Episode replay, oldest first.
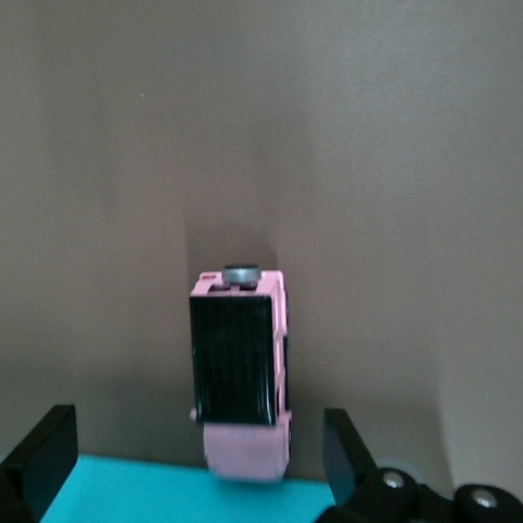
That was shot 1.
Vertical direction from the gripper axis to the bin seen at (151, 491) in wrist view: down
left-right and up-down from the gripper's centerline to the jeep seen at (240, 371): right by 15mm, then up by 11mm
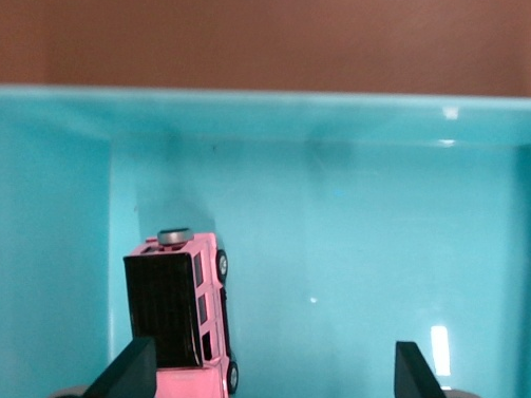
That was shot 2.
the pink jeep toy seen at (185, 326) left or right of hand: left
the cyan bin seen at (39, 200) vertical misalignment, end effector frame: up by 54mm
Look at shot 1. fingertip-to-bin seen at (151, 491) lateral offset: left by 32mm
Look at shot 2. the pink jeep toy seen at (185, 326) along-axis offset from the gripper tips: 59mm
